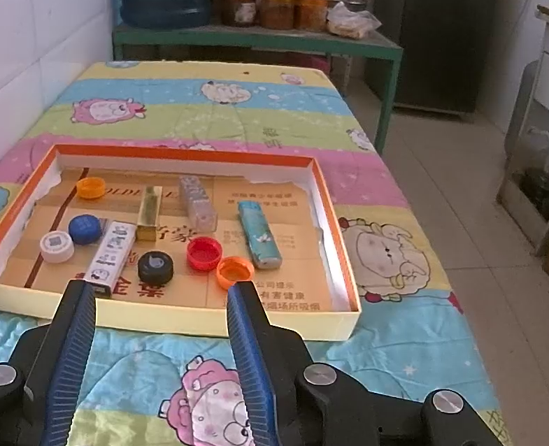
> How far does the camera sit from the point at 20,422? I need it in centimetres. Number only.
6.1
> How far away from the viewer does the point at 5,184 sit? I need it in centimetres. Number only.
41.9
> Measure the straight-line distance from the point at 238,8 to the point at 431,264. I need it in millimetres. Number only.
951
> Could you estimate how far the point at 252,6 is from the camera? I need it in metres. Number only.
1.096
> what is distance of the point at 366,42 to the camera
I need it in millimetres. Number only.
1130
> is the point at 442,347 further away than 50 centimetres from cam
no
